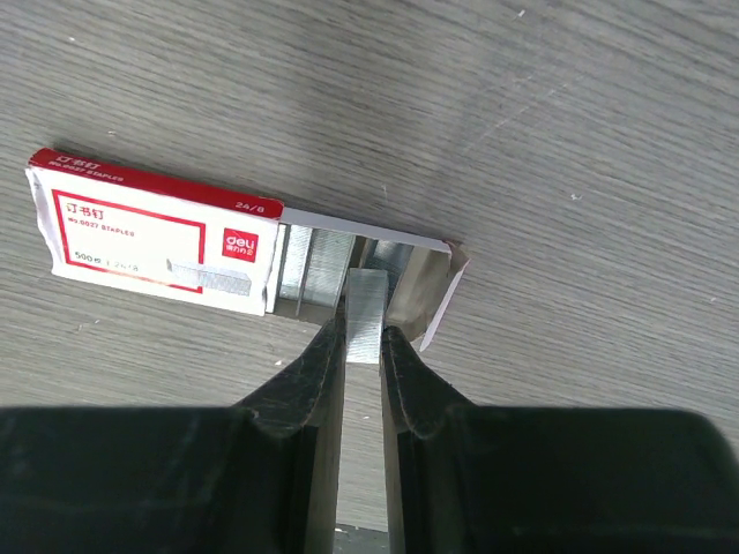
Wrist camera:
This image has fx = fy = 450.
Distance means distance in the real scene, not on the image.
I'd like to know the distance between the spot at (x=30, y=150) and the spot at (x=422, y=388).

Approximately 12.9 centimetres.

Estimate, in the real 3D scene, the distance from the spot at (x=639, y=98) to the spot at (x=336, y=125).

Approximately 7.9 centimetres.

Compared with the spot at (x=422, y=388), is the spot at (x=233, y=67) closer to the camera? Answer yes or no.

No.

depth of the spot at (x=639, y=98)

Approximately 11.6 centimetres.

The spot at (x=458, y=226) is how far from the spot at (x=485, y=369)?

Approximately 6.9 centimetres.

